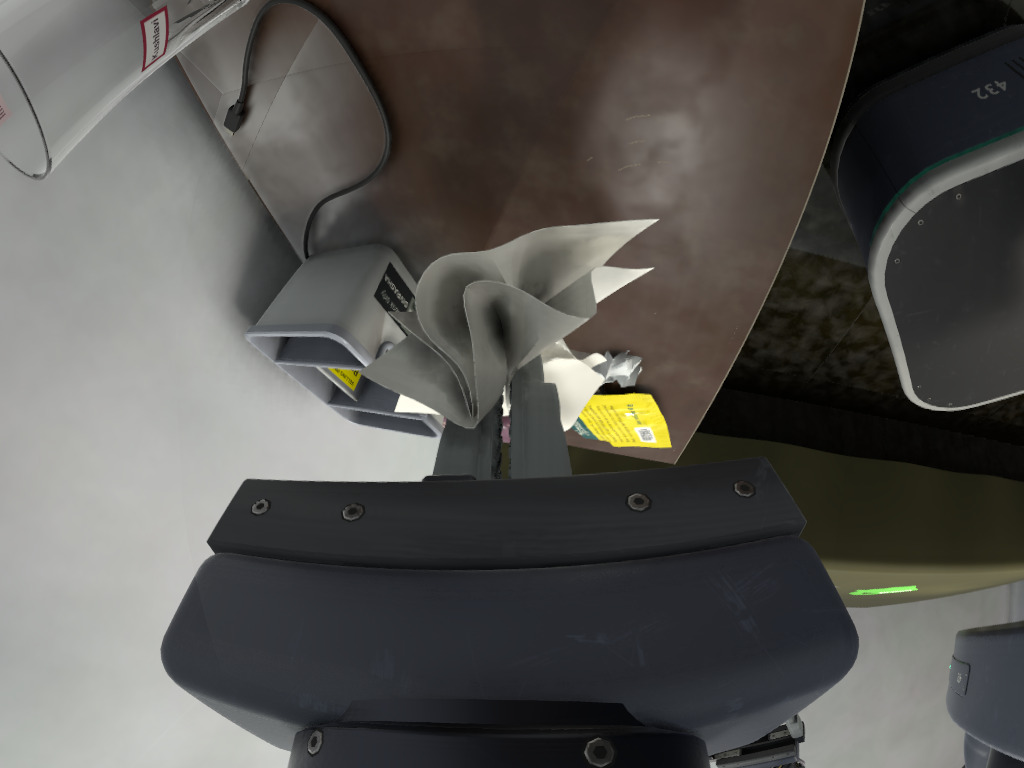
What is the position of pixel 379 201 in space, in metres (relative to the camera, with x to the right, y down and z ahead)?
(-0.079, -0.108, 0.230)

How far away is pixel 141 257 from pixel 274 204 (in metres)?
0.100

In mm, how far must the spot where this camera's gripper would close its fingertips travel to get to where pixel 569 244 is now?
66

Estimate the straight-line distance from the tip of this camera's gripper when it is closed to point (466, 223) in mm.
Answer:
112

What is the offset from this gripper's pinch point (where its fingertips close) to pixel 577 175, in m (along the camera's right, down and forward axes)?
(0.033, -0.093, 0.021)

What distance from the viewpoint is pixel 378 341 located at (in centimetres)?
25.4

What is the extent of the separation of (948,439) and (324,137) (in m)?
1.447

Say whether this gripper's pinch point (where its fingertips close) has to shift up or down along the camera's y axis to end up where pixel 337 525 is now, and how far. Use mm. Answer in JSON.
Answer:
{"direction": "down", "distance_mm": 30}

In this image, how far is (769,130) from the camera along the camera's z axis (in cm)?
13.1

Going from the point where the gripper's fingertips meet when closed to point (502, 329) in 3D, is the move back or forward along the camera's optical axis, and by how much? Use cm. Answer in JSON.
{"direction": "back", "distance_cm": 2.4}

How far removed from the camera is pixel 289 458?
357mm

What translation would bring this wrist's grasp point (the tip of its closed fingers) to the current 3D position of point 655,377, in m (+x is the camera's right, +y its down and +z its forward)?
(0.113, 0.001, 0.156)

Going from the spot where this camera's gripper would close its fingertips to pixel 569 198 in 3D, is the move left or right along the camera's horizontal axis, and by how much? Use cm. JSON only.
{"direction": "right", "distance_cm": 3.0}

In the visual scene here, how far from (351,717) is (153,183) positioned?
29.5 centimetres

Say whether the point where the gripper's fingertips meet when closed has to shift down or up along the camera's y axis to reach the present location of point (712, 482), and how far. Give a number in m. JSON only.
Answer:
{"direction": "down", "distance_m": 0.024}

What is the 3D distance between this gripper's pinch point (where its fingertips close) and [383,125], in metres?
0.137

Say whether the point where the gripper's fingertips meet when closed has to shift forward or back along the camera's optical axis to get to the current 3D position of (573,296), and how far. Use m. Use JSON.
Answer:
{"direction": "back", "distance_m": 0.058}

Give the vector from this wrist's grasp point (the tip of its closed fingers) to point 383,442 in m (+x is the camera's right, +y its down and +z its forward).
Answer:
(-0.161, 0.080, 0.361)

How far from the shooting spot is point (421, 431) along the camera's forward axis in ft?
1.113

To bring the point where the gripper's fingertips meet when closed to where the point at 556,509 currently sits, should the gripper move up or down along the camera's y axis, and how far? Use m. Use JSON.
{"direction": "down", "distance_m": 0.027}
